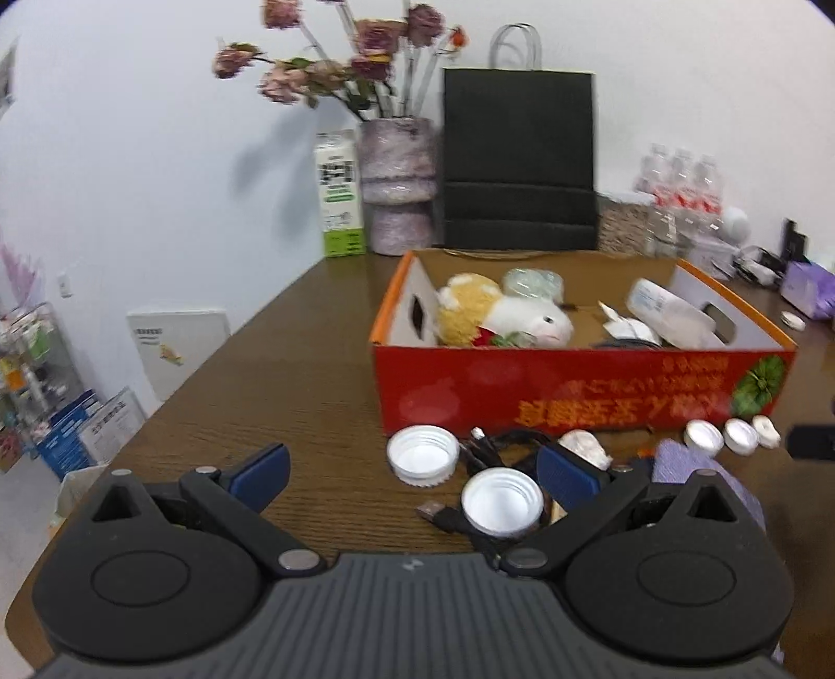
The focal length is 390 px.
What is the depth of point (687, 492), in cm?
7.3
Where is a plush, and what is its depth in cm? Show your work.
Pixel: (474, 309)
Endpoints: (438, 309), (561, 311)
Size in the image = sqrt((561 - 438)**2 + (311 - 309)**2) = 123 px
Real size ~ 10.8 cm
Depth = focal length * real size / size in the image = 390 * 10.8 / 123 = 34.2 cm
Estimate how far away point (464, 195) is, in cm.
59.9
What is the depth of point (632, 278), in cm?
40.4
